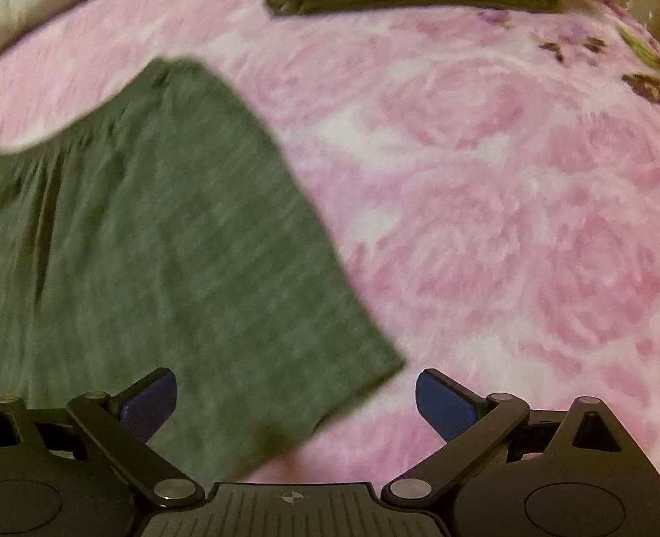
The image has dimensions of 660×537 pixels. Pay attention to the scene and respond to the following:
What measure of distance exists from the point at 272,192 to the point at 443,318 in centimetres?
13.4

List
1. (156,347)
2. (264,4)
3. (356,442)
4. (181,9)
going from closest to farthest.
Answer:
(356,442)
(156,347)
(264,4)
(181,9)

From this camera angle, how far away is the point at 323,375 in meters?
0.21

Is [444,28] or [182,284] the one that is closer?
[182,284]

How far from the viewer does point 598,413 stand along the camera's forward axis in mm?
75

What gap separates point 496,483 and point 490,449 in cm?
1.5

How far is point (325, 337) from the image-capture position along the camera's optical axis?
0.22m

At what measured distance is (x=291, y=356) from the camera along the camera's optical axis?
0.733 ft

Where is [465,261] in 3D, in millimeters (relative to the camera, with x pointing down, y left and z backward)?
(-4, -80, -228)

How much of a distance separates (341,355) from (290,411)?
42mm

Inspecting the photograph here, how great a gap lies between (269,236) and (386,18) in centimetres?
24.4

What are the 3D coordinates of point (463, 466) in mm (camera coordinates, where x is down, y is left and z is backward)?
(36, -25, -65)

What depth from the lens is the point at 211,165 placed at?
0.908 feet

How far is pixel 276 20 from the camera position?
355 mm

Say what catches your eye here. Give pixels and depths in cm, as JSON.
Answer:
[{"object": "white pillow", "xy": [25, 12], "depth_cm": 43.5}, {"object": "pink blanket", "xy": [534, 227], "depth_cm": 22.6}, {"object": "shorts", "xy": [143, 270], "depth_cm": 26.3}]

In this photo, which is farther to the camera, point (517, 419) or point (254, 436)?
point (254, 436)

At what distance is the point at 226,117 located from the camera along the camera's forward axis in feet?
0.96

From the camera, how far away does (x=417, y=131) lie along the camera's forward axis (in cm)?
26.8
